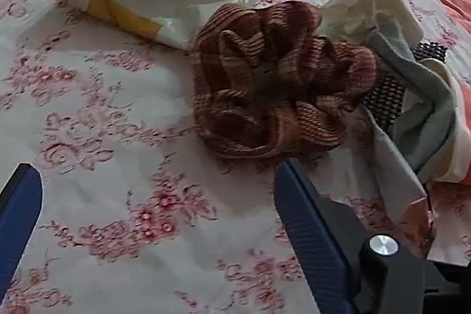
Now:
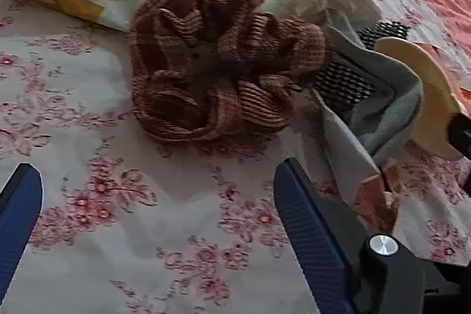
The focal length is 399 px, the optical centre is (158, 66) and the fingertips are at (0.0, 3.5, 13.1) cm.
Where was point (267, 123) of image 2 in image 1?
[322, 142]
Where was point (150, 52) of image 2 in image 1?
[213, 72]
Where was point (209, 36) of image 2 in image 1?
[270, 57]
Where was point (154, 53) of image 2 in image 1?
[218, 73]
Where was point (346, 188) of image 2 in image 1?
[393, 207]
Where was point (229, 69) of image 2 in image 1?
[286, 89]
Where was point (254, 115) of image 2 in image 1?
[311, 134]
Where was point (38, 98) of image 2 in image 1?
[99, 114]
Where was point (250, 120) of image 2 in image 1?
[307, 139]
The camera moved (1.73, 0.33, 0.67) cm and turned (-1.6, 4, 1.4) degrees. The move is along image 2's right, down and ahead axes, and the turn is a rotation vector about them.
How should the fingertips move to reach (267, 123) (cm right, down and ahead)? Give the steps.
In image 1: (322, 142)
Lens distortion: too large to triangulate
Depth by eye: about 18.2 cm
Right of the camera: about 5.1 cm
Down from the camera: about 2.7 cm
From the fingertips = (right, down, depth) - fingertips = (5.1, 2.7, 18.2) - (0.0, 3.5, 13.1) = (5.1, -0.8, 5.1) cm
Is that point where the fingertips would close? no
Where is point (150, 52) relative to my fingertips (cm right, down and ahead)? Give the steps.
In image 1: (213, 72)
Lens distortion: small
Without the rotation = (213, 72) rotated by (1.6, -4, -1.4) degrees = (185, 60)
Disparity in x = 185 - 150 = 35 px
Pixels from centre = 185 - 158 = 27 px
Depth = (focal length * move right - pixels from centre * move ahead) / disparity = (399 * 1.73 - 27 * 0.67) / 35 = (690.27 - 18.09) / 35 = 672.18 / 35 = 19.2 cm
Right of the camera = (x - centre x) * depth / focal length = (150 - 158) * 19.2 / 399 = -0.4 cm
Down from the camera = (y - centre y) * depth / focal length = (52 - 66) * 19.2 / 399 = -0.7 cm
From the fingertips = (right, down, depth) - fingertips = (-0.4, -0.7, 19.2) - (0.0, 3.5, 13.1) = (-0.4, -4.2, 6.1) cm
Is that point where the fingertips would close? no
